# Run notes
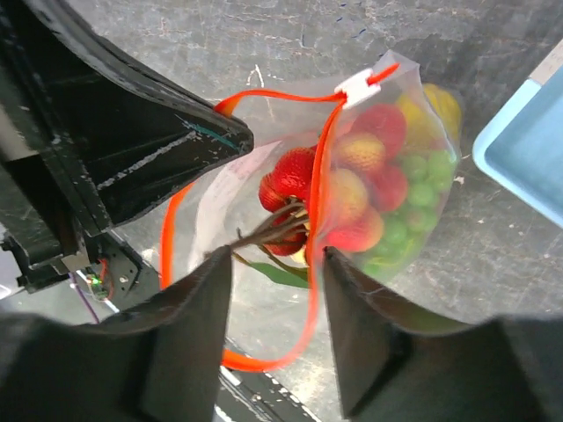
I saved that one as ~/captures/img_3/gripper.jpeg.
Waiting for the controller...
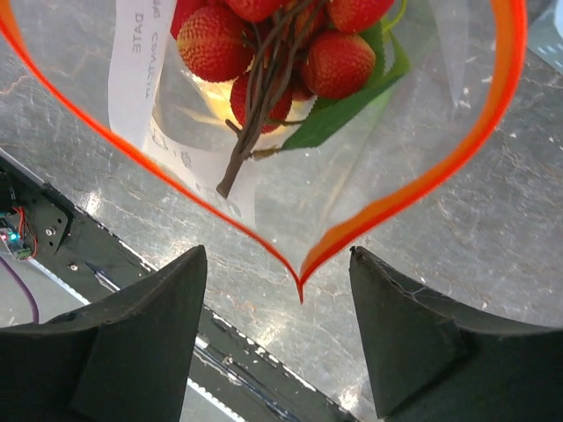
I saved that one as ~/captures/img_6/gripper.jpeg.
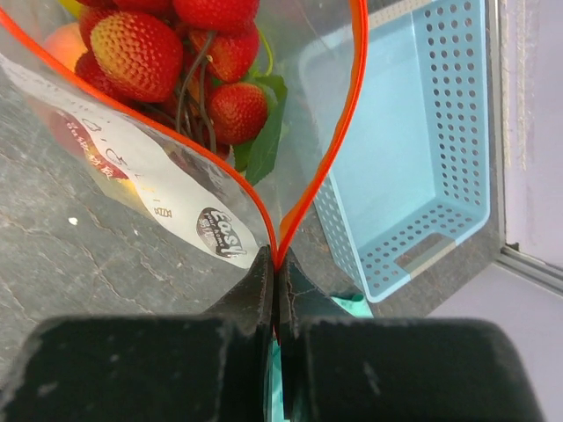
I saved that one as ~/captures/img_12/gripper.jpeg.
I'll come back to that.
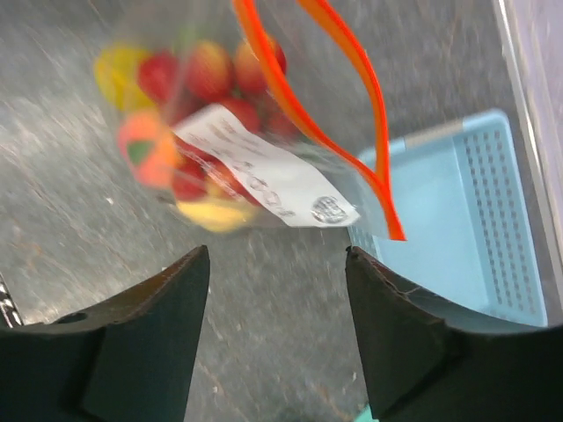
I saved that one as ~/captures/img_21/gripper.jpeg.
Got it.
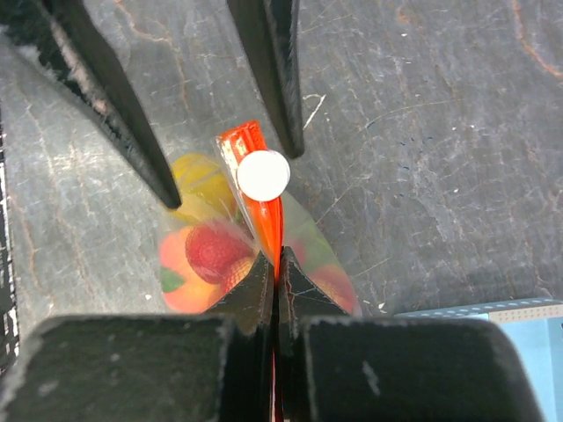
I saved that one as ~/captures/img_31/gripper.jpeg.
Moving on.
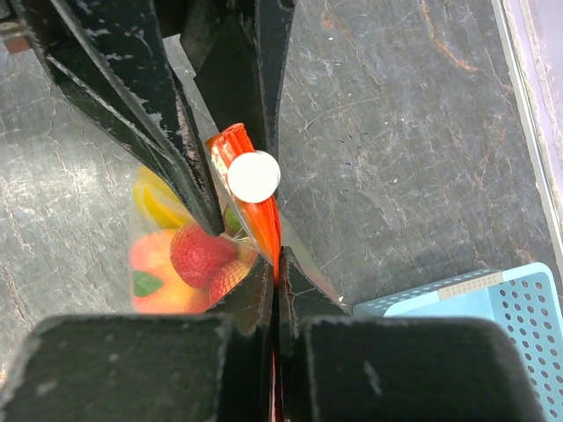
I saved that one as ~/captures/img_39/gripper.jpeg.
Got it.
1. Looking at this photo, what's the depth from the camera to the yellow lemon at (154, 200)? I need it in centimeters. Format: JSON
{"result_cm": 33.9}
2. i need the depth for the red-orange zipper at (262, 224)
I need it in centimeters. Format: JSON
{"result_cm": 11.4}
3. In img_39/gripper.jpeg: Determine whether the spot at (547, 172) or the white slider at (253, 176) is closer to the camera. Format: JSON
{"result": "white slider at (253, 176)"}
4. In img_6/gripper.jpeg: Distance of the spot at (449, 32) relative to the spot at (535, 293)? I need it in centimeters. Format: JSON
{"result_cm": 23.3}
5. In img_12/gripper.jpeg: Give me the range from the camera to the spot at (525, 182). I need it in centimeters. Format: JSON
{"result_cm": 59.2}
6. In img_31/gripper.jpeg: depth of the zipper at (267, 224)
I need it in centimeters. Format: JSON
{"result_cm": 11.4}
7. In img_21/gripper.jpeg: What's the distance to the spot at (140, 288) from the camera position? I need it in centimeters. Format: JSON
{"result_cm": 9.5}
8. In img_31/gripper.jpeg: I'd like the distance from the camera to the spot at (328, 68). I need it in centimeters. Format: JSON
{"result_cm": 38.2}
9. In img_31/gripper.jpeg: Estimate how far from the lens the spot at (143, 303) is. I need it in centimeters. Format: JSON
{"result_cm": 34.8}
